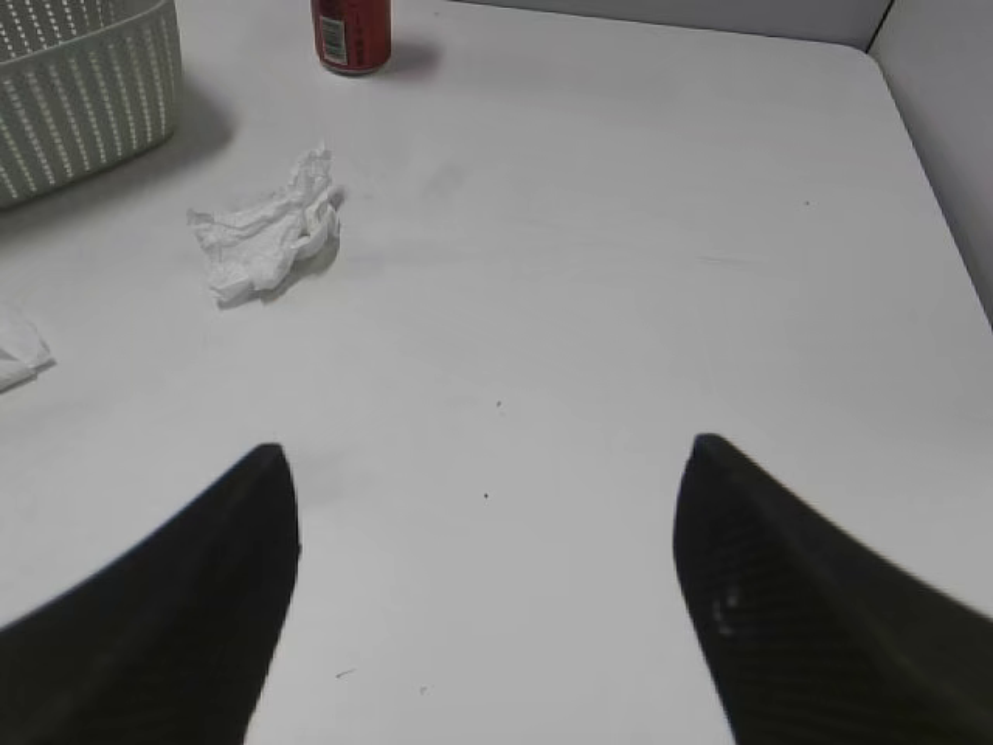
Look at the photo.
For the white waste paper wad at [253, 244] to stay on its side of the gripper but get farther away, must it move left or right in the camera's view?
left
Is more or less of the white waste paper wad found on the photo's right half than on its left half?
less
